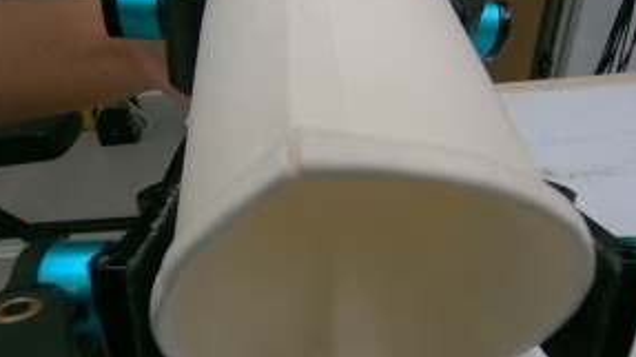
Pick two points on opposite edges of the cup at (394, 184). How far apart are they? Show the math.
Actual size ≈ 5.4 cm
Edge pixels: (182, 184), (544, 184)
Apparent size = 544 − 182 = 362 px
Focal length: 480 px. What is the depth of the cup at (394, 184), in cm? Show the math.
Depth = focal length × actual size / apparent size = 480 × 5.4 / 362 = 7.2 cm
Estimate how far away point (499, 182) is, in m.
0.064
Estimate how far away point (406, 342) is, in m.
0.089
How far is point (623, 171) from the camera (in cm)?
37.6
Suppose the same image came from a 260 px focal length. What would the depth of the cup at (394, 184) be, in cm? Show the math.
Depth = focal length × actual size / apparent size = 260 × 5.4 / 362 = 3.9 cm
